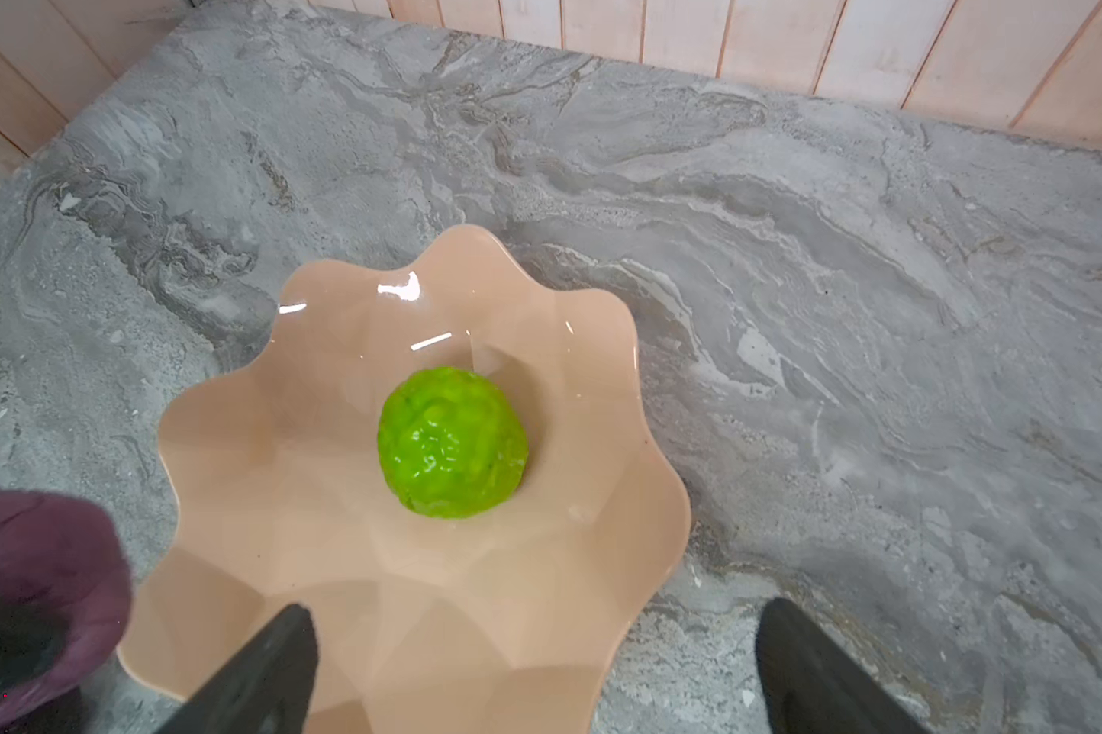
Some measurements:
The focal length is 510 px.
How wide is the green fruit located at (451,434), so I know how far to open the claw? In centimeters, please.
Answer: 6.8
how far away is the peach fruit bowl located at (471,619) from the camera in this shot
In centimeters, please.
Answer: 24.4
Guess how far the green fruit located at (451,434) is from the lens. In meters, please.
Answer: 0.226
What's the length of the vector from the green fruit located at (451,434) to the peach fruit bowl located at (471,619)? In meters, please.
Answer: 0.088
